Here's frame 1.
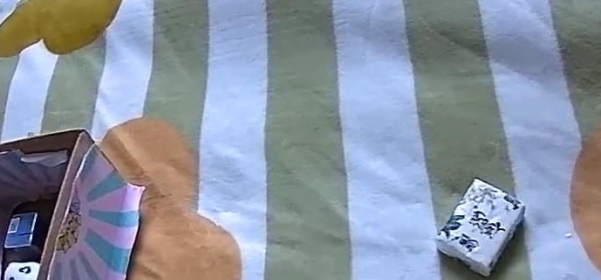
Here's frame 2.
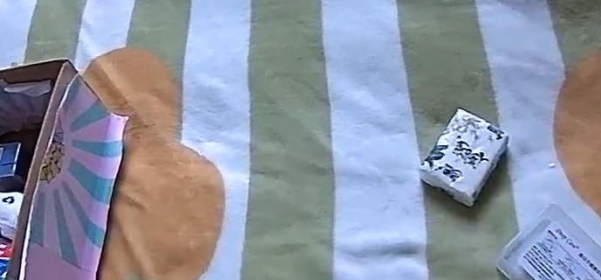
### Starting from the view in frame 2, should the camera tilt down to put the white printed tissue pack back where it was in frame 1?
No.

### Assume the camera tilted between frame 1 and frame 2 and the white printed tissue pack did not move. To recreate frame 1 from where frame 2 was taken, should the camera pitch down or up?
Up.

